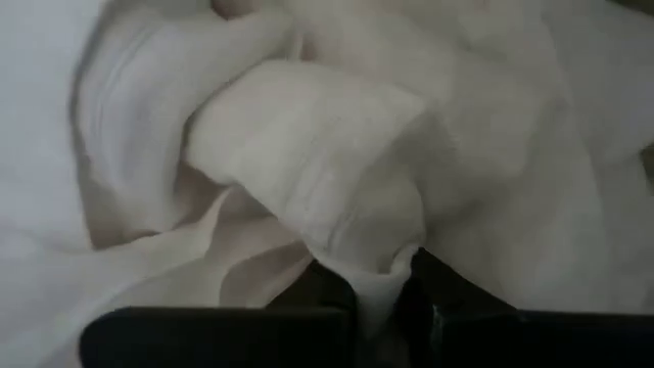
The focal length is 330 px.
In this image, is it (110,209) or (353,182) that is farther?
(110,209)

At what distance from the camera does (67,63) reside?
99 millimetres

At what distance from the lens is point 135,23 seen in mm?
96

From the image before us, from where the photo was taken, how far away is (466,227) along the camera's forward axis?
108 mm

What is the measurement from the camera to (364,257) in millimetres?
83

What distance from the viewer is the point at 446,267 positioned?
0.248 ft

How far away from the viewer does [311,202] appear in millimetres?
81

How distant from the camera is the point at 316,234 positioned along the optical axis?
3.15 inches

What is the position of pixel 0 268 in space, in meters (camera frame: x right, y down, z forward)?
(-0.124, 0.031, 0.124)

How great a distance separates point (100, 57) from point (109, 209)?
0.166ft

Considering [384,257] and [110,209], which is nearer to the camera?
[384,257]

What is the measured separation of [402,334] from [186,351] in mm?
54

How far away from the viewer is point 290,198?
0.271ft

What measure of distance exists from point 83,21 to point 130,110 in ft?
0.092

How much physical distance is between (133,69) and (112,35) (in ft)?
0.038

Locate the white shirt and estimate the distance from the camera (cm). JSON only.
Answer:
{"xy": [337, 153], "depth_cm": 8.3}

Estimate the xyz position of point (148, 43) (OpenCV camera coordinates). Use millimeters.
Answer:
(-53, -42, 96)

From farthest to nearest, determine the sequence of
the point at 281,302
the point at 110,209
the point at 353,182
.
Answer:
the point at 110,209, the point at 353,182, the point at 281,302
